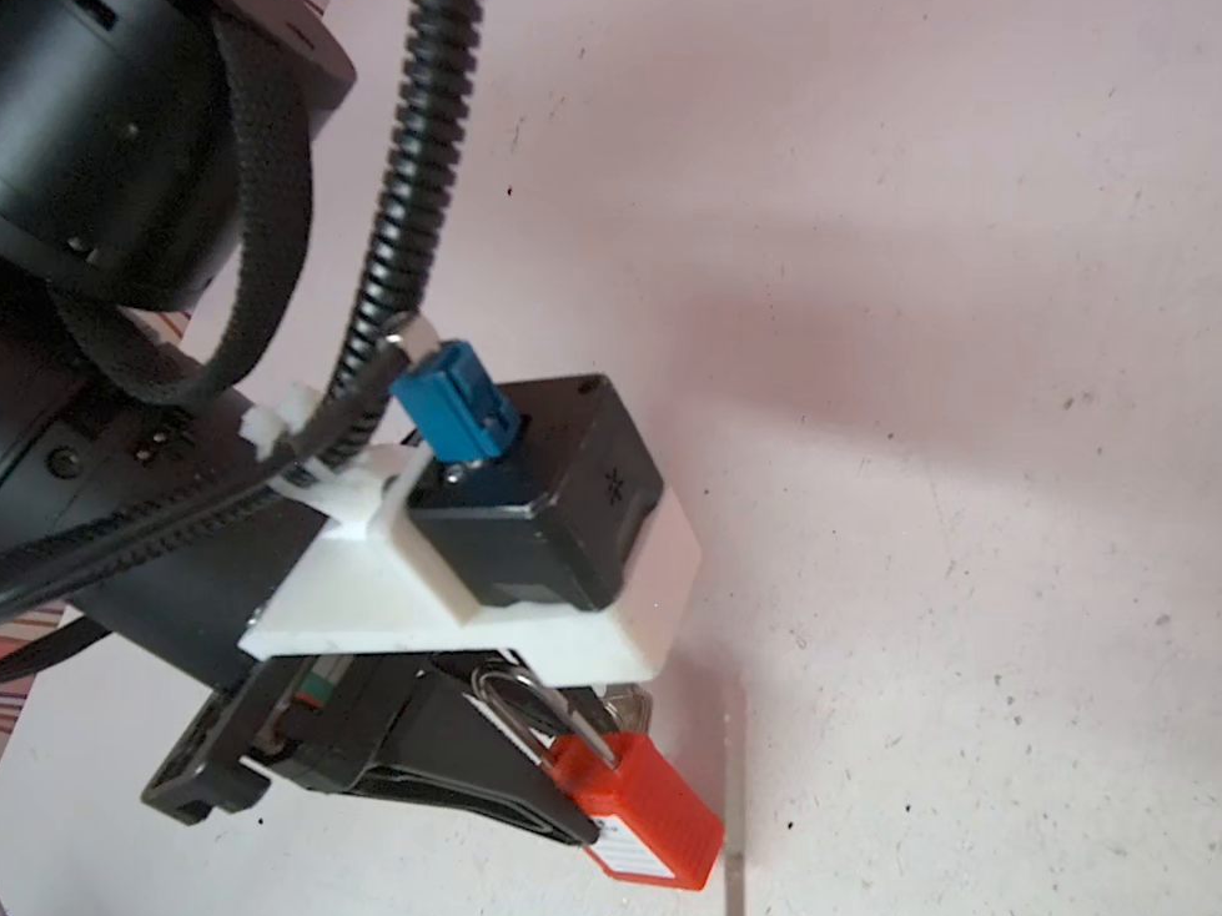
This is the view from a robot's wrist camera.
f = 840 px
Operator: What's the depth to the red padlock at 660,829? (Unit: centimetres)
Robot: Approx. 23.3 centimetres
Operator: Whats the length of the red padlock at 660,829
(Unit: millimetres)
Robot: Approx. 57 millimetres
